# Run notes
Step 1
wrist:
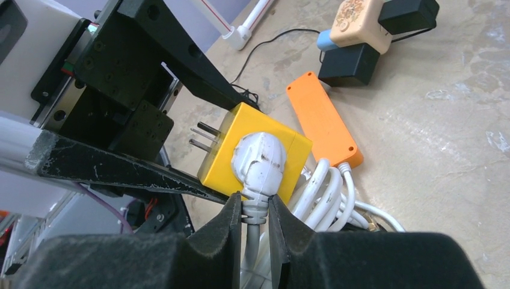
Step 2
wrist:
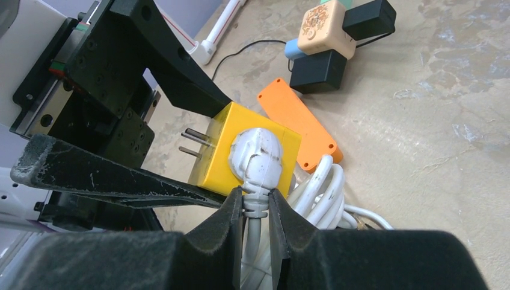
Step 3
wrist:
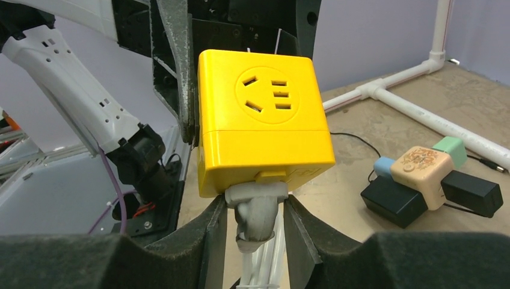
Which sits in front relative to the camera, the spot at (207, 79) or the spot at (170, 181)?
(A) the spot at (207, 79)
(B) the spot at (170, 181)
A
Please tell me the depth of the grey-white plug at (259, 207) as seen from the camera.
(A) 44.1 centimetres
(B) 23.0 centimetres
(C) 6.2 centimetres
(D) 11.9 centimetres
D
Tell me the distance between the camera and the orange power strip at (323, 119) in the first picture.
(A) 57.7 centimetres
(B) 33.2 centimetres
B
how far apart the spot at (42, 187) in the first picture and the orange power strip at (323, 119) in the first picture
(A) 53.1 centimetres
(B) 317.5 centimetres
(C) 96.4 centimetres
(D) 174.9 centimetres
C
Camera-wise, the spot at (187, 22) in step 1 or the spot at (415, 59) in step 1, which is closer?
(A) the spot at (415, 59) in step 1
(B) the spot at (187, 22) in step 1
A
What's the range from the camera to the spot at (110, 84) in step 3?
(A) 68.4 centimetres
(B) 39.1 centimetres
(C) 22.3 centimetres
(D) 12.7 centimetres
A
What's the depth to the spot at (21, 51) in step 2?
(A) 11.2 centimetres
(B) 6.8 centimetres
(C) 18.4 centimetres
A
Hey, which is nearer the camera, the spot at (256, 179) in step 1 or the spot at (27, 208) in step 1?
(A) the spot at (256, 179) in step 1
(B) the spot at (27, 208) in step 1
A
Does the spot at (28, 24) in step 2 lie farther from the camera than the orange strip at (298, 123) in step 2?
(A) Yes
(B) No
B
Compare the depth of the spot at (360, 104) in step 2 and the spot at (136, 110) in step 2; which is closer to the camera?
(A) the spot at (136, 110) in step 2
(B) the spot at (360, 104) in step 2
A
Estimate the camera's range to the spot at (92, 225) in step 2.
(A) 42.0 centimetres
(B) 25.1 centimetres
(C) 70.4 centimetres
A
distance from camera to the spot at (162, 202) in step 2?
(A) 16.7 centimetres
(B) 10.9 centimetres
A
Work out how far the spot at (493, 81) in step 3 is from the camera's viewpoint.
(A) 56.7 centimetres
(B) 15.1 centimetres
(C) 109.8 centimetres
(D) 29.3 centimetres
A
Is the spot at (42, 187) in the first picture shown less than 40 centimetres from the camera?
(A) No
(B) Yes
A
